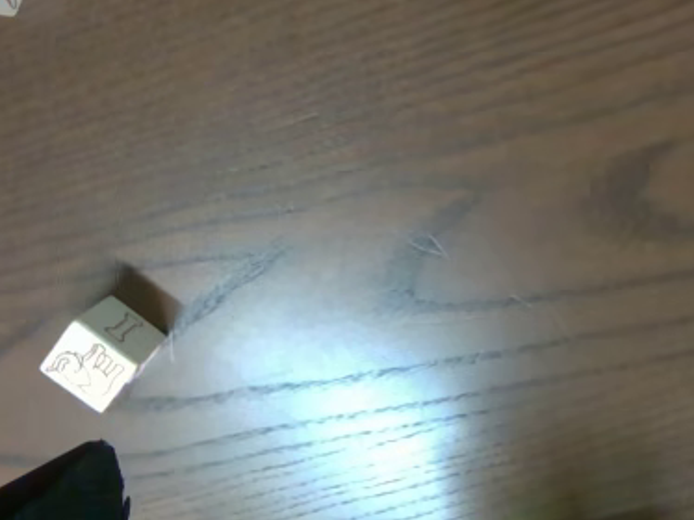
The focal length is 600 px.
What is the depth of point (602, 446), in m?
0.27
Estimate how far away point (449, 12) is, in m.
0.22
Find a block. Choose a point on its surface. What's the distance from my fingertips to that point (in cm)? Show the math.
Where the fingertips would meet: at (405, 486), depth: about 9.5 cm
Block: at (108, 342), depth: about 23.7 cm
Ahead = object depth - fingertip depth = 23.7 - 9.5 = 14.2 cm
Right of the fingertips: about -11.7 cm
Down from the fingertips: about -0.4 cm
Total distance = sqrt(ahead^2 + right^2 + down^2) = sqrt(14.2^2 + (-11.7)^2 + (-0.4)^2) = 18.4 cm
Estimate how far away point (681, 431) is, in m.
0.27
